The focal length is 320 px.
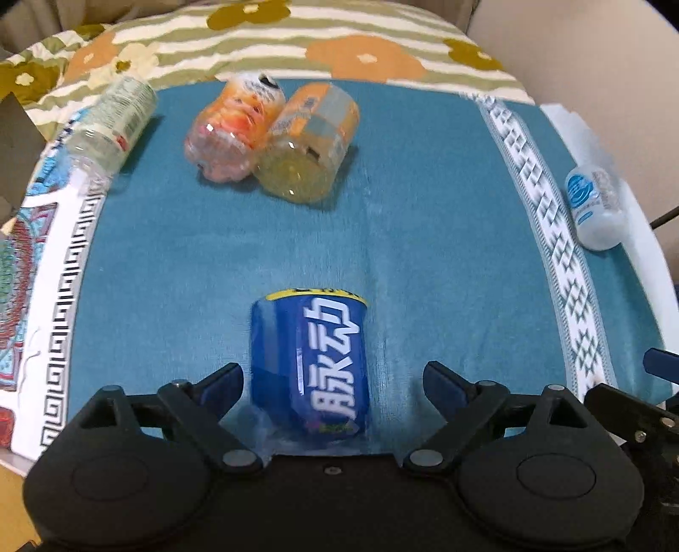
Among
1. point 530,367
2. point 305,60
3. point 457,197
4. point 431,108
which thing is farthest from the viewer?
point 305,60

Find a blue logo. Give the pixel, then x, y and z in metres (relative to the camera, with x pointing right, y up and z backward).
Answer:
(582,190), at (0.247, 0.105, -0.227)

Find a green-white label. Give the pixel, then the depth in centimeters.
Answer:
[113, 123], 18.9 centimeters

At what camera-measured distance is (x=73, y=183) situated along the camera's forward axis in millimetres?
222

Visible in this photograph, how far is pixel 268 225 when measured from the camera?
225mm

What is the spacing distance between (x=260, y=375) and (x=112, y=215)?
203 millimetres

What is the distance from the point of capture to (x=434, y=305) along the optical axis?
0.21 metres

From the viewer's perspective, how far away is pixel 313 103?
0.617ft

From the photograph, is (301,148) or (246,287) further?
(246,287)

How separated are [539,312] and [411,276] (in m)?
0.12

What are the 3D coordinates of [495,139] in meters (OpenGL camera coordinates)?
(0.179, 0.174, -0.286)

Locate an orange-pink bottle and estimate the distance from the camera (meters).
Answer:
(231, 127), 0.186 meters

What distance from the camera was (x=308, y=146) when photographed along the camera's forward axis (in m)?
0.18

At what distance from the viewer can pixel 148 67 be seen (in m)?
0.58

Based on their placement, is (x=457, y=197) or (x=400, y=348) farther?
(x=457, y=197)

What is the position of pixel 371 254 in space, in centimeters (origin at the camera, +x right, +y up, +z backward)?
(2.7, 3.0, -22.7)

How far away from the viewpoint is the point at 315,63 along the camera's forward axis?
0.58 m

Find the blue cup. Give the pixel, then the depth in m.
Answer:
(309, 364), 0.132 m

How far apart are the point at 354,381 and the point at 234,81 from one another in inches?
9.42

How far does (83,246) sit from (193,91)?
21.4 centimetres

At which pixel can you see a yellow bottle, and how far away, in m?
(309,144), 0.184 m

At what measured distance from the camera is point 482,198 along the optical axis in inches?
10.02
